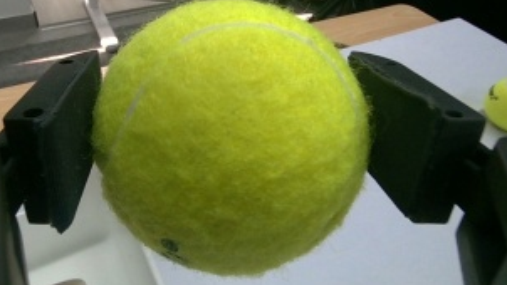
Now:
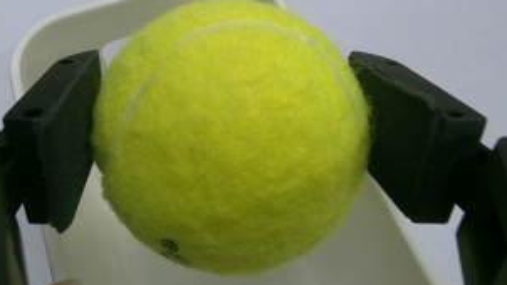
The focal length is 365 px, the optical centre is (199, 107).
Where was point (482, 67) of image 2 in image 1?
hidden
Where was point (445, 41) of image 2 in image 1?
hidden
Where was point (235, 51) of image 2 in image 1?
moved
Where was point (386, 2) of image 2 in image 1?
hidden
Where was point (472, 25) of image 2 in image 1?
hidden
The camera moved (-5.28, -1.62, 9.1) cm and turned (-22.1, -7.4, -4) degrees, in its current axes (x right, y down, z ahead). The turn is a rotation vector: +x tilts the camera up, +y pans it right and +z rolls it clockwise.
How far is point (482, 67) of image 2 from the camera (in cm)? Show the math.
Match in image 1: hidden, so can't triangulate
Estimated depth: about 23.2 cm
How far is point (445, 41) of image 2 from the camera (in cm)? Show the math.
Match in image 1: hidden, so can't triangulate
Estimated depth: about 24.1 cm
